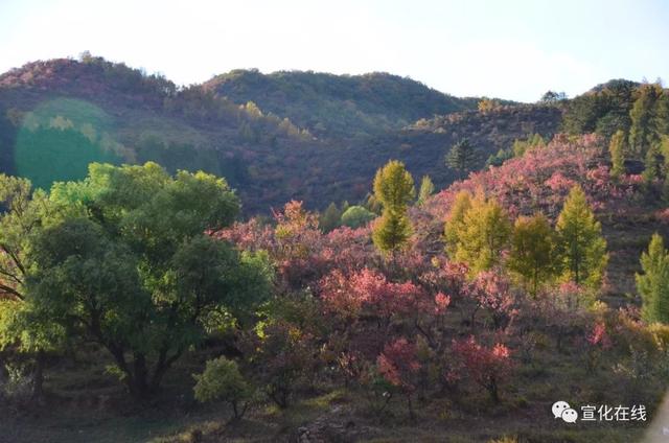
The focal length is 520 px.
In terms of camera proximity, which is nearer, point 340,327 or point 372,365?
point 372,365

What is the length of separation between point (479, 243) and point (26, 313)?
993 inches

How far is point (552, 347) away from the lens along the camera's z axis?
71.5 feet

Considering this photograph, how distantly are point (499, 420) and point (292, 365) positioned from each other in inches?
258

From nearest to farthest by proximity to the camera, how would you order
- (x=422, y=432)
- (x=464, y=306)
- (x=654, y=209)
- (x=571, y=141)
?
(x=422, y=432) → (x=464, y=306) → (x=654, y=209) → (x=571, y=141)

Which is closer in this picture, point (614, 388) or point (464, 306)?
point (614, 388)

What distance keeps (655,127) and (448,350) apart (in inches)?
2483

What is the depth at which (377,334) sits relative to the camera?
20172 millimetres

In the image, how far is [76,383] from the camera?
21.2m

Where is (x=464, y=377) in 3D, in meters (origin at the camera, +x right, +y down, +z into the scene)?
(4.49, 5.40, 17.81)

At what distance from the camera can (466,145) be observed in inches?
3007

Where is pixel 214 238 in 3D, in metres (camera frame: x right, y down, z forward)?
(-4.68, 0.67, 20.17)

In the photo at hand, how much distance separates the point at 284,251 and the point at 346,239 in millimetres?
11089

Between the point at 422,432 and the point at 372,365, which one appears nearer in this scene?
the point at 422,432

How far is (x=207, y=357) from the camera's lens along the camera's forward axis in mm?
23172

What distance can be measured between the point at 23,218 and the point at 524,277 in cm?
2583

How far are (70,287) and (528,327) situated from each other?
19.0 meters

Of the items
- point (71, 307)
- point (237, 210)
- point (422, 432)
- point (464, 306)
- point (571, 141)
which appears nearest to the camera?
point (422, 432)

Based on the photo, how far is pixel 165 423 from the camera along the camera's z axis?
701 inches

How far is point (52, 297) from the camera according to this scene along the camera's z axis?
55.7 feet

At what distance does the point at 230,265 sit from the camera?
1898 cm

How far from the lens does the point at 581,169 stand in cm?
5847

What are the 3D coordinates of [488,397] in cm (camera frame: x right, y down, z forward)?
(491, 561, 1644)
